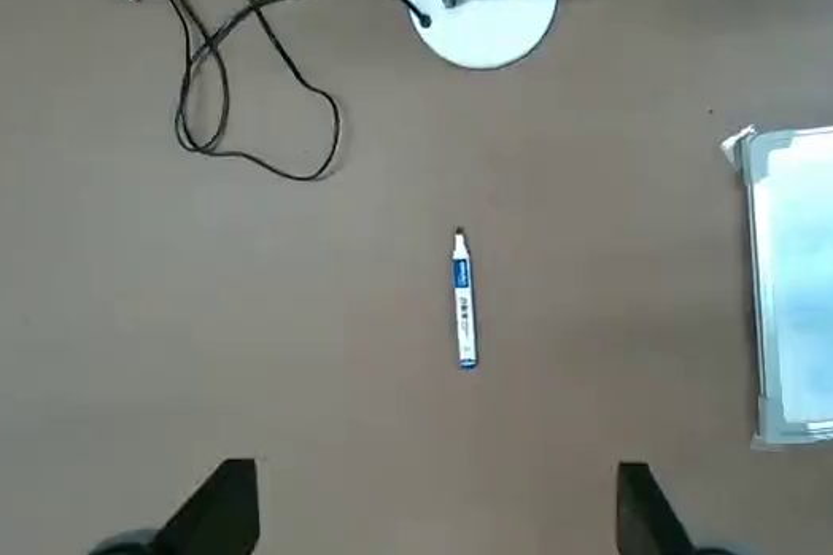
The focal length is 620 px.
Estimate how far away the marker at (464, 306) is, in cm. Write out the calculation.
True size: about 13.4 cm
Edge pixels: (458, 229), (469, 367)
Apparent size = sqrt((469 - 458)^2 + (367 - 229)^2) = 138 px
Distance from the camera = focal length * true size / apparent size = 620 * 13.4 / 138 = 60.2 cm
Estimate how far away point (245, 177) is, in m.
0.609
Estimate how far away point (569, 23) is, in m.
0.579
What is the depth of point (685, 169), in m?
0.584
